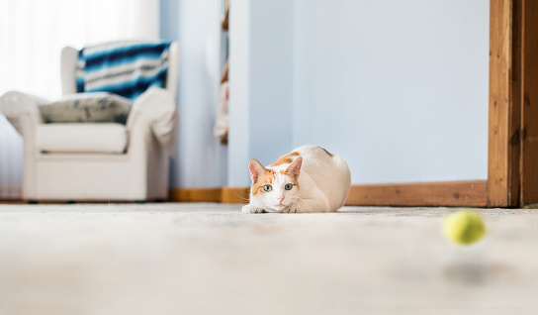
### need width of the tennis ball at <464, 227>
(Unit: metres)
Around 0.061 m

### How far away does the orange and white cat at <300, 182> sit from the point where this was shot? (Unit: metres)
Around 1.947 m

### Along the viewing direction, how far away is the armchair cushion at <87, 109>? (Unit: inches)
Around 127.7 in

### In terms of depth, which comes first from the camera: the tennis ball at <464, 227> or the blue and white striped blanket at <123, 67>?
The tennis ball

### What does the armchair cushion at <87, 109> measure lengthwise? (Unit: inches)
Around 15.6 in

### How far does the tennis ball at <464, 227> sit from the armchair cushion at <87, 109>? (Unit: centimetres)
Around 225.3 cm

